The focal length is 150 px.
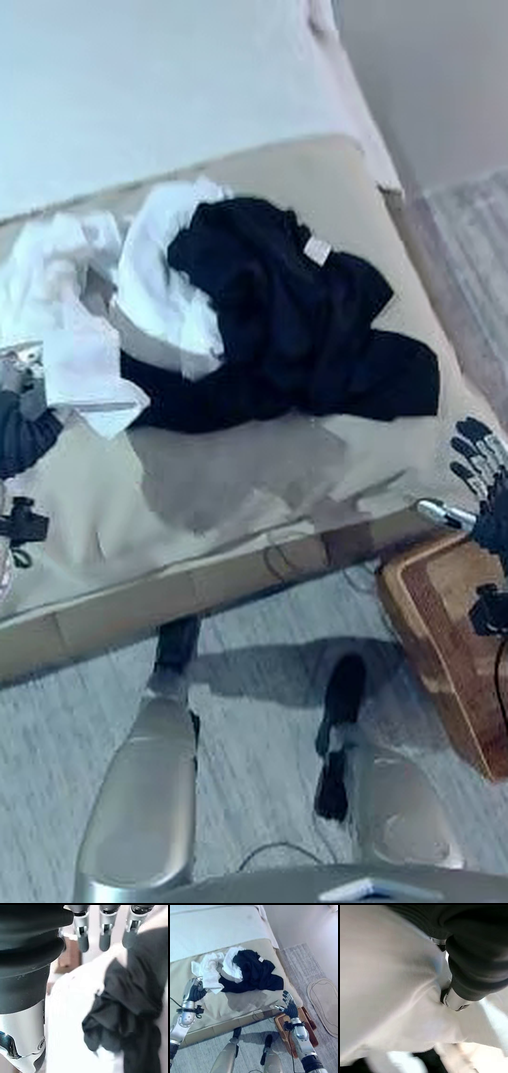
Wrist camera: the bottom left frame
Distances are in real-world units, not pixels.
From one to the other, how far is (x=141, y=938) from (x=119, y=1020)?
0.708 feet

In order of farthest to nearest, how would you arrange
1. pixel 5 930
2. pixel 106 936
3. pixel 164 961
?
pixel 164 961
pixel 106 936
pixel 5 930

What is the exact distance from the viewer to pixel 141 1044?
0.343 metres

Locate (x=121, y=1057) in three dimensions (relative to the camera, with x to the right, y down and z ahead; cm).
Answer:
(9.7, 17.4, 37.6)

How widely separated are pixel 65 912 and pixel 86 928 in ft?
0.314

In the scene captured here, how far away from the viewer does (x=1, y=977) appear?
0.052 m

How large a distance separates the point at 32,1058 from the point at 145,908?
14.0 centimetres

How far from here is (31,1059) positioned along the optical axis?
0.256ft

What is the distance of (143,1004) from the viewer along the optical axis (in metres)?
0.345

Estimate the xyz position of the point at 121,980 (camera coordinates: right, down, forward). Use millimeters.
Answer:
(109, -24, 421)

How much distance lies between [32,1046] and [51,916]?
6.1cm

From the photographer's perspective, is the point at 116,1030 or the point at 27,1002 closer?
the point at 27,1002

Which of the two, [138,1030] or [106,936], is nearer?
[106,936]

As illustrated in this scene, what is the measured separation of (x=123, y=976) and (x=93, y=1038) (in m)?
0.203

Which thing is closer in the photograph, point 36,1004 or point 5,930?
point 5,930

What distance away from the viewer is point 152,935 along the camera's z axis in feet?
1.161

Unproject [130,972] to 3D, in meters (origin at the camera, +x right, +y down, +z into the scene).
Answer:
(0.126, -0.044, 0.393)

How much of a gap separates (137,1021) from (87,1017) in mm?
174

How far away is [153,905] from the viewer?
118 millimetres

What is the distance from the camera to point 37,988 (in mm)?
62

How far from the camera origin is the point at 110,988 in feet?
1.424

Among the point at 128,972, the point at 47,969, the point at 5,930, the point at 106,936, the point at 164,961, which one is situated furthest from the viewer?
the point at 128,972

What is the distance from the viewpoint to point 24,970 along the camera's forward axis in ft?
0.174
